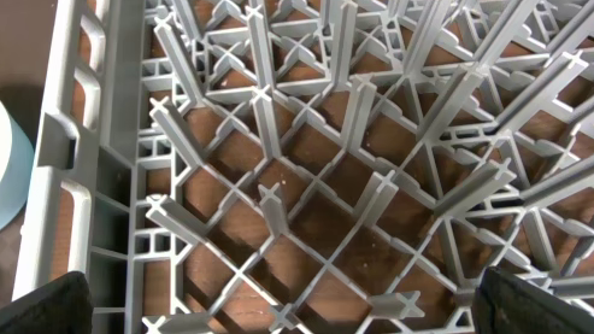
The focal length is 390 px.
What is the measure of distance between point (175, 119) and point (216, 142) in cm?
6.6

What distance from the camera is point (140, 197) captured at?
0.872 feet

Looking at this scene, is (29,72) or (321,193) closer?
(321,193)

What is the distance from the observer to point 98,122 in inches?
9.03

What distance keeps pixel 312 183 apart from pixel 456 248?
9.6 centimetres

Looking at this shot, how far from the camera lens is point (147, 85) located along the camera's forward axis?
0.966ft

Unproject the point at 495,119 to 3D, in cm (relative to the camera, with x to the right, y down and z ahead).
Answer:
(13.5, -3.2, 27.2)

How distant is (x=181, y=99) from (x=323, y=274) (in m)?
0.16

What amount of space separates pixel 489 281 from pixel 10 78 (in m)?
0.37

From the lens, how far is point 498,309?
8.9cm

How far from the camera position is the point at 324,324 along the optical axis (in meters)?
0.25

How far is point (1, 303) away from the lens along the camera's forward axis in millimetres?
252

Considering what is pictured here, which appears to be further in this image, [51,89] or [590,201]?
[590,201]

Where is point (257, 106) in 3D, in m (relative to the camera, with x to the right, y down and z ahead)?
(-0.021, -0.031, 0.200)

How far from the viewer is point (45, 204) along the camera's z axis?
6.79 inches

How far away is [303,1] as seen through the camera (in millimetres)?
307

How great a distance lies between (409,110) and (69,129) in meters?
0.22

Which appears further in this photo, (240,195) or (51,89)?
(240,195)

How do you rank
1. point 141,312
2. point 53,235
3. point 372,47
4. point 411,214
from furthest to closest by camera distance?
point 372,47
point 411,214
point 141,312
point 53,235

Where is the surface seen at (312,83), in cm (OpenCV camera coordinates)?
(1.1, -6.1, 28.8)

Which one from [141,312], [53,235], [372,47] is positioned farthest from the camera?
[372,47]

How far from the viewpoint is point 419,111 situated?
27.3 cm

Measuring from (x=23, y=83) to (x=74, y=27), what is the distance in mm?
143
